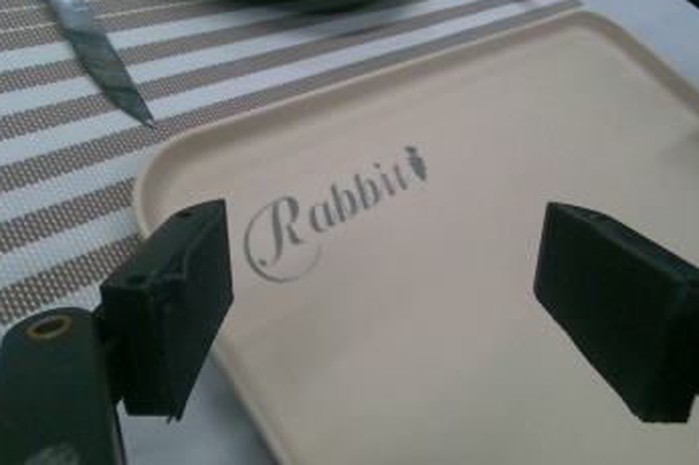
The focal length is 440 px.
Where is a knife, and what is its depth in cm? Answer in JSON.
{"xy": [81, 25], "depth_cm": 19.7}
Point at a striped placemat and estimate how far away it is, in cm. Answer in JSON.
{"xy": [35, 152], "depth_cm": 16.0}
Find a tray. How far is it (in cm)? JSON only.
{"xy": [396, 356], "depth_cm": 15.7}
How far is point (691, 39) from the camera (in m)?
0.397
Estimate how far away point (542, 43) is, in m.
0.309
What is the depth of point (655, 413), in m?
0.072
